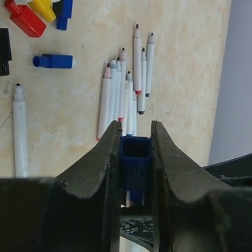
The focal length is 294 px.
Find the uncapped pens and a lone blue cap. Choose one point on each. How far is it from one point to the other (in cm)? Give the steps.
Uncapped pens: at (126, 89), depth: about 35.5 cm
Lone blue cap: at (53, 60), depth: about 24.1 cm
Offset in the image plane: about 6.1 cm
Depth offset = 35.5 - 24.1 = 11.4 cm
Straight-line distance = sqrt(offset in the image plane^2 + depth offset^2) = sqrt(6.1^2 + 11.4^2) = 12.9 cm
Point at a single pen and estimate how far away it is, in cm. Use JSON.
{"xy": [20, 130], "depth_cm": 22.8}
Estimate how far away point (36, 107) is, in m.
0.25
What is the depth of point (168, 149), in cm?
10.3
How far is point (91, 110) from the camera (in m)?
0.31
